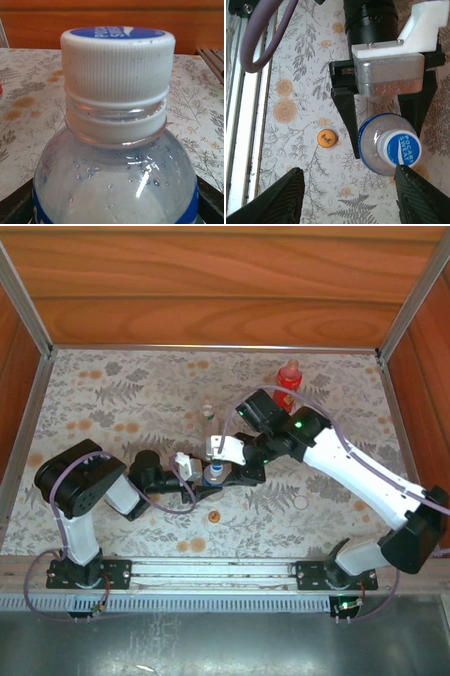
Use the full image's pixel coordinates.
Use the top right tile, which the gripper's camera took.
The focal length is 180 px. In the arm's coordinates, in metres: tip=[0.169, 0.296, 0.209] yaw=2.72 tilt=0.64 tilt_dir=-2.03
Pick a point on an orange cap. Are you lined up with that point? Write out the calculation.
Orange cap: pixel (327, 138)
Where the gripper would land if lowered straight down: (345, 154)
Gap right in the image ≈ -0.027 m
Gap up in the image ≈ 0.026 m
Image right, in the arm's axes = (cos(yaw), sin(yaw)) = (cos(2.72), sin(2.72)) = (-0.912, 0.409)
Image up, in the arm's axes = (-sin(yaw), cos(yaw)) = (-0.409, -0.912)
Move = gap right × image right + gap up × image up = -0.027 × (-0.912, 0.409) + 0.026 × (-0.409, -0.912) = (0.014, -0.035) m
Goal = tip + move = (0.169, 0.296) + (0.014, -0.035) = (0.183, 0.261) m
Distance to move = √(0.014² + (-0.035)²) = 0.038 m
Lined up (within 0.02 m)? 0.038 ≥ 0.02, so no
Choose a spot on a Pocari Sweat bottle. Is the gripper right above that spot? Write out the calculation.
Pocari Sweat bottle: pixel (375, 156)
Where the gripper would land if lowered straight down: (345, 154)
Gap right in the image ≈ 0.025 m
Gap up in the image ≈ 0.005 m
Image right, in the arm's axes = (cos(yaw), sin(yaw)) = (cos(2.72), sin(2.72)) = (-0.912, 0.409)
Image up, in the arm's axes = (-sin(yaw), cos(yaw)) = (-0.409, -0.912)
Move = gap right × image right + gap up × image up = 0.025 × (-0.912, 0.409) + 0.005 × (-0.409, -0.912) = (-0.025, 0.006) m
Goal = tip + move = (0.169, 0.296) + (-0.025, 0.006) = (0.144, 0.302) m
Distance to move = √((-0.025)² + 0.006²) = 0.026 m
Lined up (within 0.02 m)? 0.026 ≥ 0.02, so no
